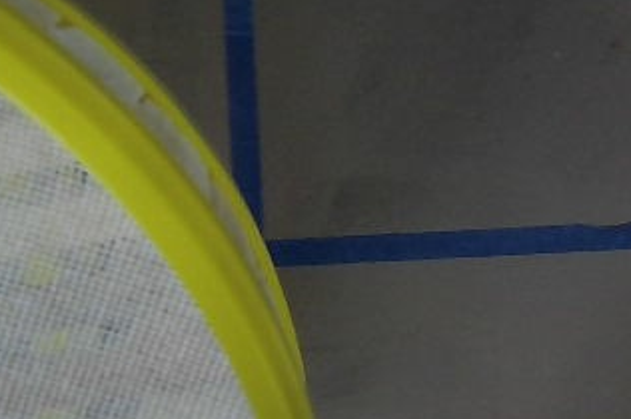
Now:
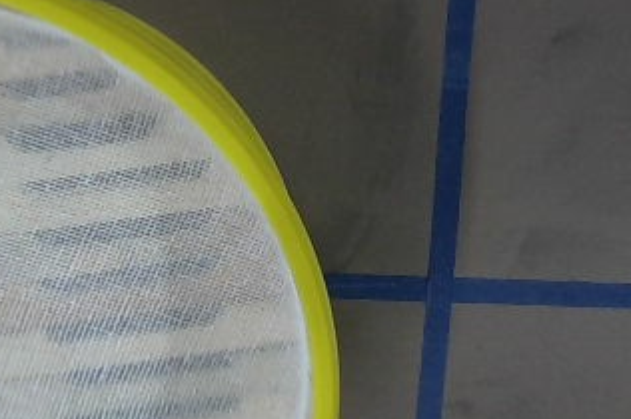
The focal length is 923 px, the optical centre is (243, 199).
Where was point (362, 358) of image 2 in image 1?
hidden
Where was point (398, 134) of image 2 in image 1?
[184, 92]
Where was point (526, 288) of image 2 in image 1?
[346, 245]
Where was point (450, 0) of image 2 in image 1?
out of view
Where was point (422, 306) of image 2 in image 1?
hidden
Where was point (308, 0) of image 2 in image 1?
out of view
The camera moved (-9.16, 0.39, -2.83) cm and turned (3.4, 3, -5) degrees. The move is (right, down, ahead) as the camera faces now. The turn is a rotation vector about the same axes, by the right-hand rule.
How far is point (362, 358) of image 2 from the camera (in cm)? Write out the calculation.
In image 1: hidden, so can't triangulate
Estimated depth ≈ 35.7 cm
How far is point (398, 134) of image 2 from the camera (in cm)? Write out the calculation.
In image 1: (184, 92)
Lens distortion: small
Without the rotation = (184, 92) rotated by (-3.4, -3, 5) degrees = (143, 140)
Disparity in x = 143 - 398 = -255 px
Pixels from centre = 143 - 243 = -100 px
Depth = (focal length * move right - pixels from centre * move ahead) / disparity = (923 * (-9.16) - (-100) * (-2.83)) / (-255) = (-8454.68 - 283) / (-255) = -8737.68 / (-255) = 34.3 cm
